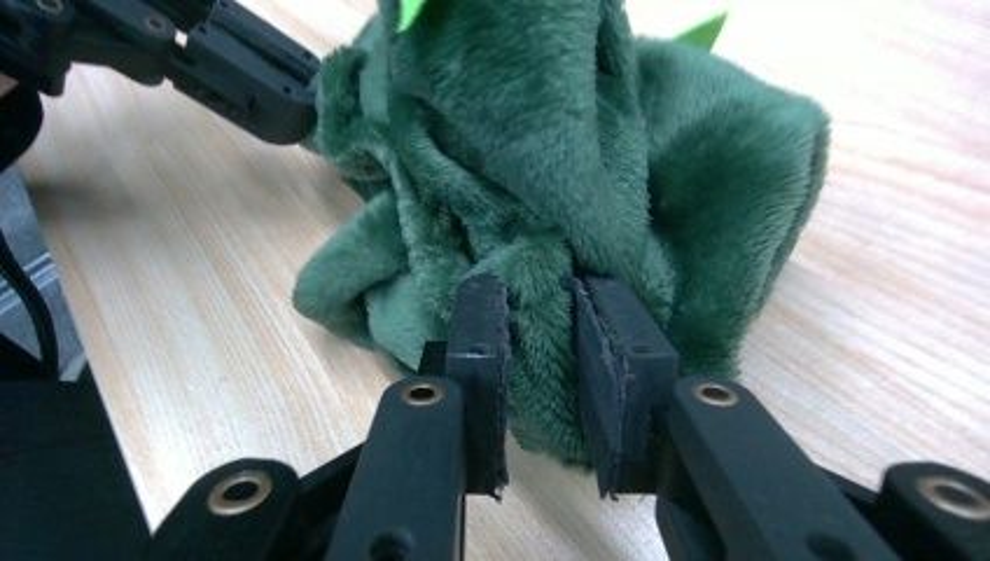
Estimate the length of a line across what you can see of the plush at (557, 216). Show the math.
Real span ≈ 13.5 cm
Endpoints: (318, 93), (752, 317)
Span in pixels = √((752 − 318)² + (317 − 93)²) = 488 px
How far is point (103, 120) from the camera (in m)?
0.263
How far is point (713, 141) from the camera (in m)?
0.114
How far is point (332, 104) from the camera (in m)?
0.153
